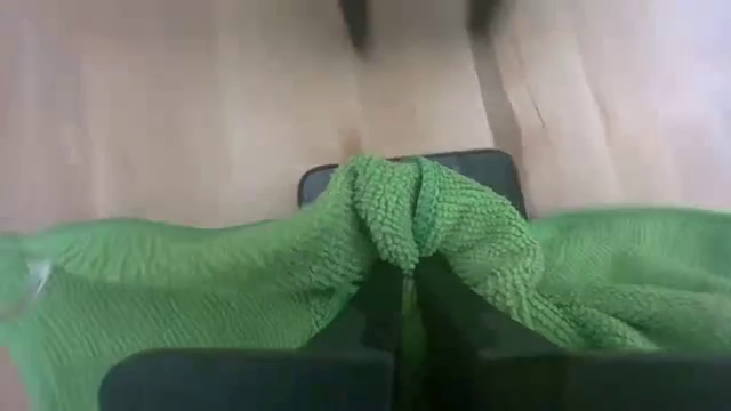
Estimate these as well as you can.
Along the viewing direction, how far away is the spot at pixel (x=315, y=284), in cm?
11.3 cm.
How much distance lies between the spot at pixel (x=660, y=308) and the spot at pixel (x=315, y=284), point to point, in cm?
10.9 cm.
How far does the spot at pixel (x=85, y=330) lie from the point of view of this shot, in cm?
11.4 cm.
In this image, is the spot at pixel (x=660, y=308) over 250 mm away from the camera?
No.
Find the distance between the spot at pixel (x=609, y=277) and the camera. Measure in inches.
4.7 in.
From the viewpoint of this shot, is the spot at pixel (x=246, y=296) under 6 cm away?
No.
